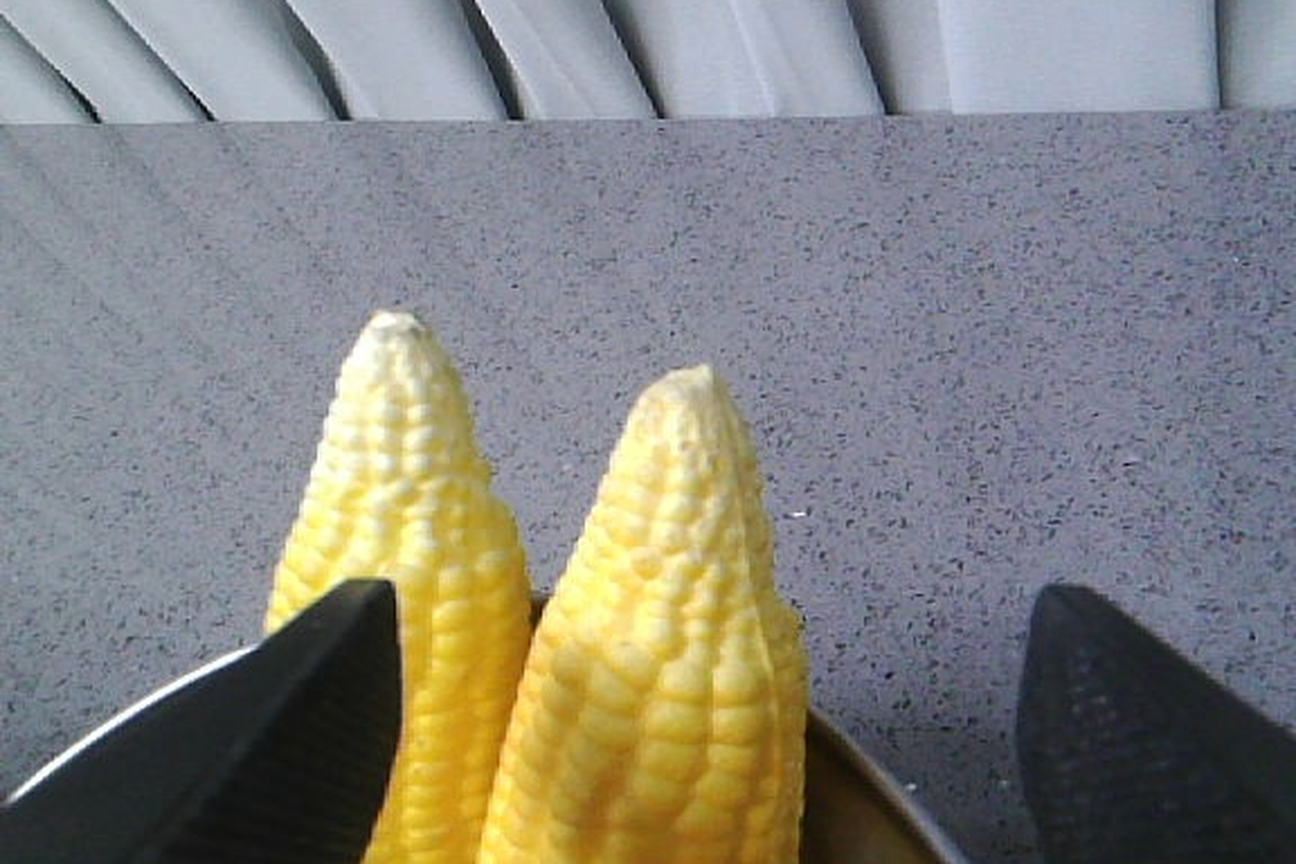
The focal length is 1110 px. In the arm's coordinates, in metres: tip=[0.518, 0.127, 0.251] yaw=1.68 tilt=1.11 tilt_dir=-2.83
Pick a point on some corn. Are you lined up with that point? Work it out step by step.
Corn: at (642, 826)
Where the gripper would land if lowered vertically: (805, 777)
Gap right in the image ≈ -0.018 m
Gap up in the image ≈ -0.007 m
Image right, in the arm's axes = (cos(yaw), sin(yaw)) = (cos(1.68), sin(1.68)) = (-0.109, 0.994)
Image up, in the arm's axes = (-sin(yaw), cos(yaw)) = (-0.994, -0.109)
Move = gap right × image right + gap up × image up = -0.018 × (-0.109, 0.994) + (-0.007) × (-0.994, -0.109) = (0.009, -0.017) m
Target = tip + move = (0.518, 0.127) + (0.009, -0.017) = (0.527, 0.110) m
Distance to move = √(0.009² + (-0.017)²) = 0.019 m
Lined up (within 0.02 m)? 0.019 < 0.02, so yes
